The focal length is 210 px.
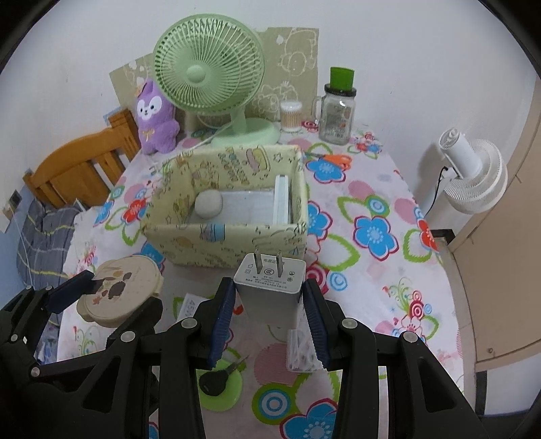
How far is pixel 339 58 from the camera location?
0.376 m

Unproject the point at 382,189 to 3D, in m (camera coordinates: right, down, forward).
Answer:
(0.222, -0.082, 0.358)

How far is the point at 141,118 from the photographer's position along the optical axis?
41.9 cm

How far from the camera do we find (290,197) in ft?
0.983

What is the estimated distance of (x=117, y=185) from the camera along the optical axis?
0.440 metres

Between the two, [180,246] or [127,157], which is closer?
[180,246]

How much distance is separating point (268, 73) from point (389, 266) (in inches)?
20.51

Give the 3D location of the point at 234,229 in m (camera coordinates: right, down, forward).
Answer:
(-0.035, -0.002, 0.205)

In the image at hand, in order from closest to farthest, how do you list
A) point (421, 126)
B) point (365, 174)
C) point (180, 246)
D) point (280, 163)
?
point (180, 246)
point (280, 163)
point (365, 174)
point (421, 126)

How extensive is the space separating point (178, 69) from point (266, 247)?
1.068 ft

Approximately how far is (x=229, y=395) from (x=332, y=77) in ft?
1.839

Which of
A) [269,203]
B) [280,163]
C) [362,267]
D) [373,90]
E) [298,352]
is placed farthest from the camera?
[373,90]

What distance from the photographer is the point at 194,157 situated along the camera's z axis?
0.304 metres

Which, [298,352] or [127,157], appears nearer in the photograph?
[298,352]

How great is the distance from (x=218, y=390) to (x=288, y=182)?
0.302 meters

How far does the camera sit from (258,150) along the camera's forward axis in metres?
0.293

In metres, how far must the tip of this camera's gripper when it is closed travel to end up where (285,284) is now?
0.019

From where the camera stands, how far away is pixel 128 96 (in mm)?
422

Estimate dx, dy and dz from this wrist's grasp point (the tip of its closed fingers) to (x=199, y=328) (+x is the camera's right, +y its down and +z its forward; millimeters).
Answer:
(-29, 2, -56)

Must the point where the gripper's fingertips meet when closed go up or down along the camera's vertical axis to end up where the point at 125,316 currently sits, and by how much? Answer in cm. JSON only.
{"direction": "down", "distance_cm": 2.0}

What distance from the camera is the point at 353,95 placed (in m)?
0.344

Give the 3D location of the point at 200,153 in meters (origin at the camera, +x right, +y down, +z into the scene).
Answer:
(-0.108, -0.122, 0.299)

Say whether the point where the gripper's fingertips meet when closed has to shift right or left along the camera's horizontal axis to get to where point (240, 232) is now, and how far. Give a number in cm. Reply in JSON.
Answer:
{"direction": "left", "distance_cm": 2.9}

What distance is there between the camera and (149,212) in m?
0.231

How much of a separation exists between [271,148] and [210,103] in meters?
0.155

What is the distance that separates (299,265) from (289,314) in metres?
0.033

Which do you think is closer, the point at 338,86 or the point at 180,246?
the point at 180,246
